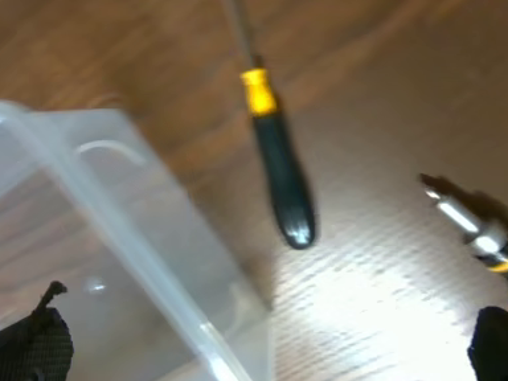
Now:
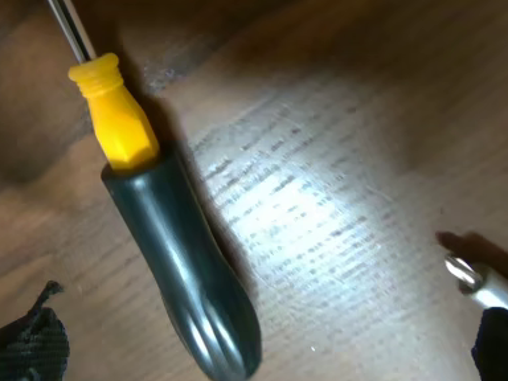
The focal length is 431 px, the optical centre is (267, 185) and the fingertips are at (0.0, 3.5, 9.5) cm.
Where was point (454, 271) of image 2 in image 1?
[429, 193]
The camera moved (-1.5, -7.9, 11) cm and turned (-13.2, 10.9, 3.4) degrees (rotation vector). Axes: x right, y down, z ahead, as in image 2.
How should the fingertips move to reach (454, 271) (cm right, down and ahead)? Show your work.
Same point in image 1: (429, 193)
Lens distortion: small
With the camera's turn undone = (429, 193) rotated by (13.2, -10.9, -3.4) degrees = (340, 87)
Parallax in y = 87 - 271 = -184 px
Pixels from centre = 87 - 185 = -98 px
Depth = (focal length * move down - pixels from centre * move ahead) / parallax = (431 * (-7.9) - (-98) * 11) / (-184) = (-3404.9 - (-1078)) / (-184) = -2326.9 / (-184) = 12.6 cm
Right of the camera = (x - centre x) * depth / focal length = (454 - 267) * 12.6 / 431 = 5.5 cm
Down from the camera = (y - centre y) * depth / focal length = (271 - 185) * 12.6 / 431 = 2.5 cm
From the fingertips = (right, down, depth) - fingertips = (5.5, 2.5, 12.6) - (0.0, 3.5, 9.5) = (5.5, -1.0, 3.1) cm
Would the fingertips close on that exact spot? no
